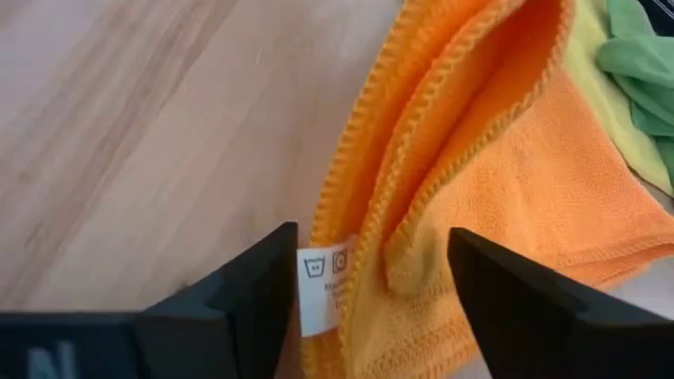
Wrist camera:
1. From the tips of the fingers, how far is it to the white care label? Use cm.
It's 3.1 centimeters.
